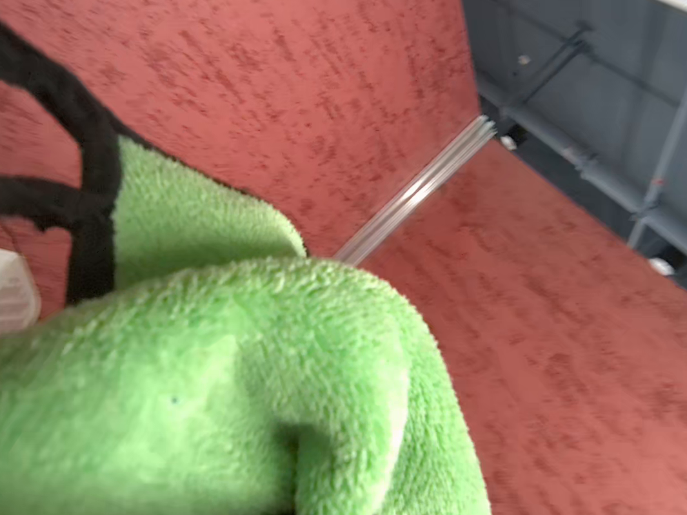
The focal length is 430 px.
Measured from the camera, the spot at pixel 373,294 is 3.2 inches away.
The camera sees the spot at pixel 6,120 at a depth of 16.6 inches.
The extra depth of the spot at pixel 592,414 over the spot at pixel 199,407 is 24.7 inches.
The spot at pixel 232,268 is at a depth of 3.0 inches.
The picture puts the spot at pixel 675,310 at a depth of 27.6 inches.
